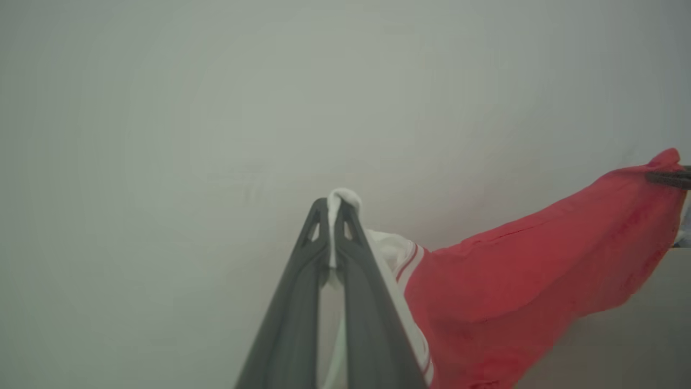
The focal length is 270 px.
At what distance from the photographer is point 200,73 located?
251mm

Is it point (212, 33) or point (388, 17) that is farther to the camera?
point (388, 17)

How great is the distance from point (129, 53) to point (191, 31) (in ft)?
0.195

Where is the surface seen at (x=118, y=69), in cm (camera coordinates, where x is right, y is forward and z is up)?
(-21.1, 23.3, 10.7)

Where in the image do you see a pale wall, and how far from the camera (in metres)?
(216, 108), 0.273 metres

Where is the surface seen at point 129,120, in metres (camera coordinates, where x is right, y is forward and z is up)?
(-0.211, 0.250, 0.064)

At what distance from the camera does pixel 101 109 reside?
0.790ft

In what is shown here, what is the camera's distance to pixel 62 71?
23.0 centimetres

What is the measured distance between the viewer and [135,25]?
9.04 inches

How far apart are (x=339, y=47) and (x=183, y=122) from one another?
0.185 meters

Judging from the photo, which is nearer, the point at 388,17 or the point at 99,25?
the point at 99,25

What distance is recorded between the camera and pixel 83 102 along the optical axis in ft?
0.771

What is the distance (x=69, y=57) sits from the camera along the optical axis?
0.762 ft

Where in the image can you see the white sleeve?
(394, 246)

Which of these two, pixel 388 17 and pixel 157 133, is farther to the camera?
pixel 388 17

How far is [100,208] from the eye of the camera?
27.5cm

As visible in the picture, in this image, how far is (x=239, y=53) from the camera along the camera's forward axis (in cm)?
25.3

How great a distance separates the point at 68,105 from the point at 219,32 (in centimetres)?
15.9

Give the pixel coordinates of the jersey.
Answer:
(513, 270)

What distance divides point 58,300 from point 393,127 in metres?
0.490
